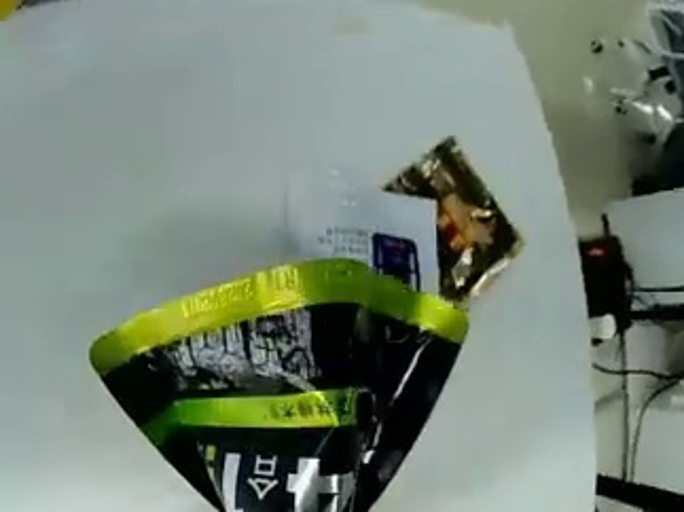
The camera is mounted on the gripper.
What's the camera depth reading for the point at [70, 403], in m? Leave out the unit.
Answer: 0.118
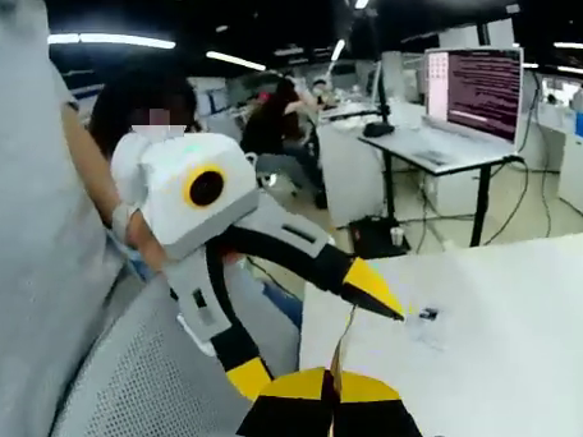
What's the camera depth reading for the point at [280, 152], in m? Leave out the unit.
Answer: 2.202
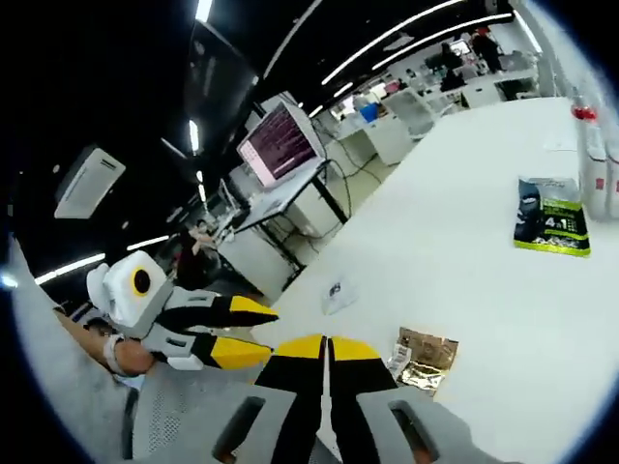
What's the camera depth reading for the point at [202, 102], in m? Leave out the unit.
Answer: 0.531
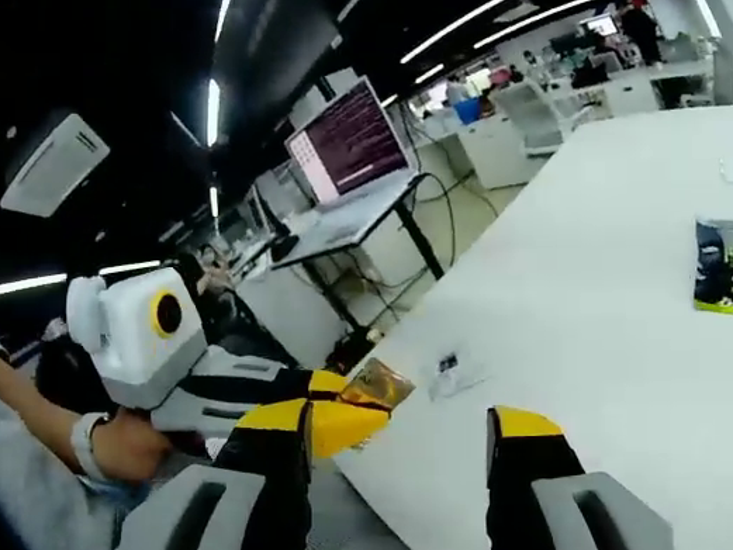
What's the camera depth reading for the point at [279, 357], in m? Leave out the unit.
Answer: 1.988
